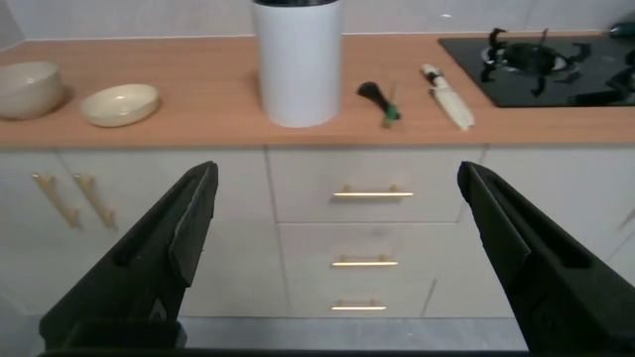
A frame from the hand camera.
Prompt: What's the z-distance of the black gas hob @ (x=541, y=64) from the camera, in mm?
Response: 699 millimeters

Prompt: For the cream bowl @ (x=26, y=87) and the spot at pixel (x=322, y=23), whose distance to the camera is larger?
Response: the cream bowl @ (x=26, y=87)

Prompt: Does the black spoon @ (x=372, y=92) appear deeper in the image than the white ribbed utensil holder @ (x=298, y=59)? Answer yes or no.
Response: yes

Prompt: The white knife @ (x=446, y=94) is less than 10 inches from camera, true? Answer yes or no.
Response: no

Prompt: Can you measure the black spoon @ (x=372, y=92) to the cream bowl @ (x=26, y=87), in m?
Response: 0.598 meters

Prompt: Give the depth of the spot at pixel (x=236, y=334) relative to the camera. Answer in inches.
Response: 40.5 inches

